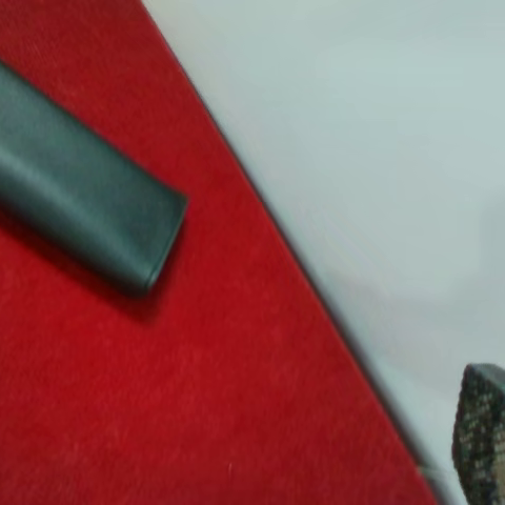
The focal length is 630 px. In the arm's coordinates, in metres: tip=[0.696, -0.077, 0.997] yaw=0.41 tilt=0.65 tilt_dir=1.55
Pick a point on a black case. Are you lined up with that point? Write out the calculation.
Black case: at (27, 158)
Where the gripper would land, going straight down: (62, 394)
Offset right in the image ≈ -0.027 m
Offset up in the image ≈ 0.126 m
Image right, in the arm's axes = (cos(yaw), sin(yaw)) = (cos(0.41), sin(0.41)) = (0.917, 0.399)
Image up, in the arm's axes = (-sin(yaw), cos(yaw)) = (-0.399, 0.917)
Move = offset right × image right + offset up × image up = -0.027 × (0.917, 0.399) + 0.126 × (-0.399, 0.917) = (-0.075, 0.105) m
New position = tip + move = (0.696, -0.077) + (-0.075, 0.105) = (0.621, 0.028) m
Distance to move = √((-0.075)² + 0.105²) = 0.129 m
Lined up (within 0.02 m)? 0.129 ≥ 0.02, so no
